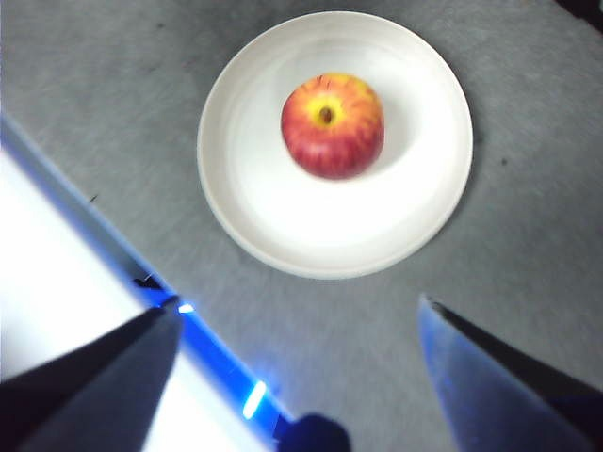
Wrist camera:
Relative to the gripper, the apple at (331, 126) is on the right.
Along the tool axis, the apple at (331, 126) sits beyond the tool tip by 6.2 in.
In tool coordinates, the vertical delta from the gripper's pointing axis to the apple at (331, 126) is 1.3 in up.
